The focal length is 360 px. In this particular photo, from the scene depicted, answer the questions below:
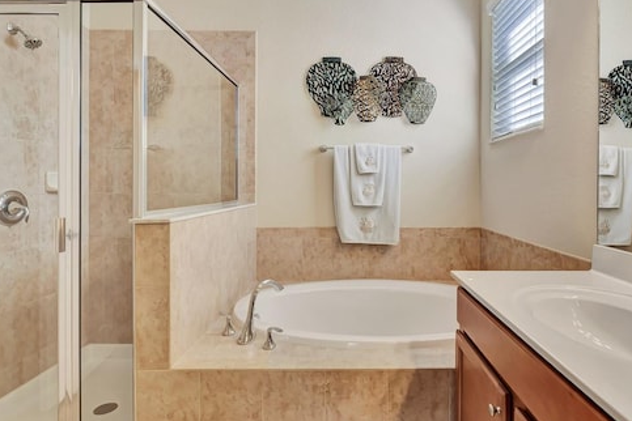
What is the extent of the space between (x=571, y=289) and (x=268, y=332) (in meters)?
1.10

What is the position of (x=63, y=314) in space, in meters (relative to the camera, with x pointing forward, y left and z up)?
(1.50, 0.94, -0.39)

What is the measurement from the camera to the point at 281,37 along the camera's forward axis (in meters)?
2.36

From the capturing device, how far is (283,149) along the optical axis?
2410mm

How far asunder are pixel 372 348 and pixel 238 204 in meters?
1.29

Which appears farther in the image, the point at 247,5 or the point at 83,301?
the point at 247,5

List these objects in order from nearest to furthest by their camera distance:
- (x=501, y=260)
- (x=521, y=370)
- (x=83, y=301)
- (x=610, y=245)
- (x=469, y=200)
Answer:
1. (x=521, y=370)
2. (x=610, y=245)
3. (x=83, y=301)
4. (x=501, y=260)
5. (x=469, y=200)

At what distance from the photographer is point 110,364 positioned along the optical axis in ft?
4.97

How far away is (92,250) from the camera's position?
60.0 inches

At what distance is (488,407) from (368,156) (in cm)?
164

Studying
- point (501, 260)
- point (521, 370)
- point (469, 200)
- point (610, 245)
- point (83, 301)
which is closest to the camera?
point (521, 370)

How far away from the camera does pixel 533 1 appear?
1560 mm

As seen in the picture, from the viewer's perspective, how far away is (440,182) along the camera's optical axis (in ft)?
7.69

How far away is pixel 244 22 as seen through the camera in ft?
7.83

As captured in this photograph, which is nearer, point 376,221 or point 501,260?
point 501,260

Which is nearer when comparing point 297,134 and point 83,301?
point 83,301

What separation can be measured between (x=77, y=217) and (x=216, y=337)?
0.71m

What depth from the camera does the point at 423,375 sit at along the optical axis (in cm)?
128

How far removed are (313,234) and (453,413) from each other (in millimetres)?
1383

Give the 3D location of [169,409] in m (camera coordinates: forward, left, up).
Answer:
(1.37, 0.50, -0.69)

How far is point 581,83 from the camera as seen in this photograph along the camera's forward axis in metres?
1.22

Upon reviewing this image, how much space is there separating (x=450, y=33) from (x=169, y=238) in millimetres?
2097

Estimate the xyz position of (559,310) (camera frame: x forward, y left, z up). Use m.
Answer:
(0.92, -0.65, -0.27)
